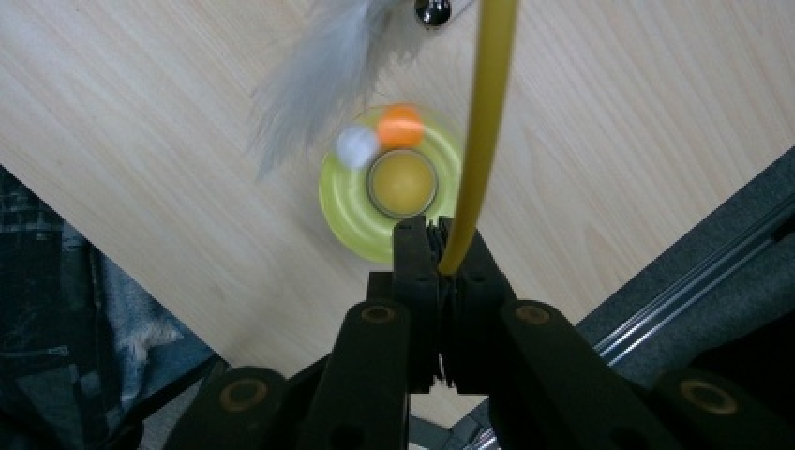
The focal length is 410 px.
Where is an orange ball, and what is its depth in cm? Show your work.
Location: (398, 126)
Endpoints: (377, 127), (422, 124)
Span in the image = √((422 − 377)² + (127 − 124)²) = 45 px
True span ≈ 2.3 cm
Depth = focal length × true span / span in the image = 410 × 2.3 / 45 = 21.0 cm
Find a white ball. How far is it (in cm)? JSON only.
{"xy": [357, 145], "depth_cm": 20.5}
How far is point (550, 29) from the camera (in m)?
0.260
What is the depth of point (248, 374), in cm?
6.0
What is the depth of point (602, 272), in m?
0.301
